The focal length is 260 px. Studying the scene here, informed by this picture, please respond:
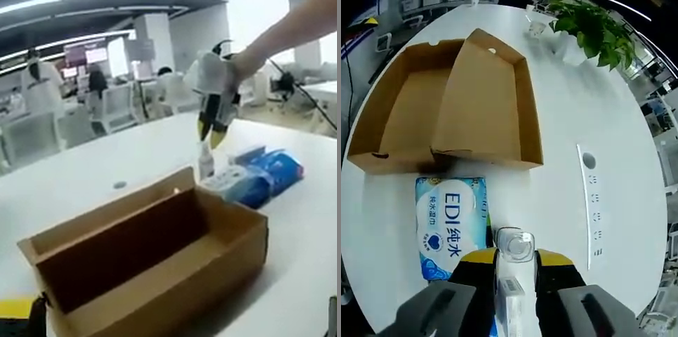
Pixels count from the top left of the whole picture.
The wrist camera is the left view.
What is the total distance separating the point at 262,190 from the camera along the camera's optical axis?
50.1 cm

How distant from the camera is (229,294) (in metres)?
0.309

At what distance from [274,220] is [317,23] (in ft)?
1.176

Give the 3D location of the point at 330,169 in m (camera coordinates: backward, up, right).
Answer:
(-0.590, 0.005, 0.428)

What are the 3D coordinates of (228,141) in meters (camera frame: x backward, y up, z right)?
(-0.890, 0.096, 0.208)

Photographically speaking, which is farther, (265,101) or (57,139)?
(265,101)

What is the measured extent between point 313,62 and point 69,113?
4446 millimetres

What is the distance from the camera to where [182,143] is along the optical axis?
3.082 ft

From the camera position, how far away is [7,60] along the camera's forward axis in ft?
16.879

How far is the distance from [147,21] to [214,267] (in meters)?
7.087

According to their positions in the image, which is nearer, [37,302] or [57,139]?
[37,302]

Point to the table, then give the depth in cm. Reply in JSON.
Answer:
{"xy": [320, 242], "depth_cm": 36.8}

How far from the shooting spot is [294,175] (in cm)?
55.6

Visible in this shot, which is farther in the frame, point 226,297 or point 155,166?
point 155,166

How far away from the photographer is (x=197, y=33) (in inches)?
239.52

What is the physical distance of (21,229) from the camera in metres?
0.555

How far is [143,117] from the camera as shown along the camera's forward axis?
12.951ft

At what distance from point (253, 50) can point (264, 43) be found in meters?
0.025
